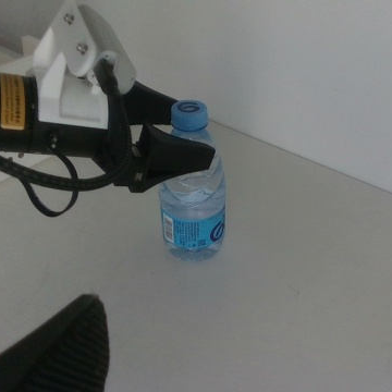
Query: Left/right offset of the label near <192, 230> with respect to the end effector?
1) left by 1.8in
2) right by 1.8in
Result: 1
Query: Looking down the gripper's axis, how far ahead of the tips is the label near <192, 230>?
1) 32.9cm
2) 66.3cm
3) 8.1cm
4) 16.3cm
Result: 1
